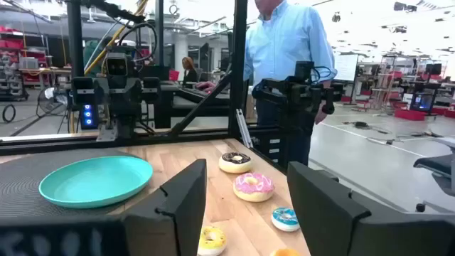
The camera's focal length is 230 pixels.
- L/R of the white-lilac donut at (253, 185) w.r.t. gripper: Right.
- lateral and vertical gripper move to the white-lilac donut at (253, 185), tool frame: 3 centimetres right, then 19 centimetres down.
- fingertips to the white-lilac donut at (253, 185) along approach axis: 28 centimetres.
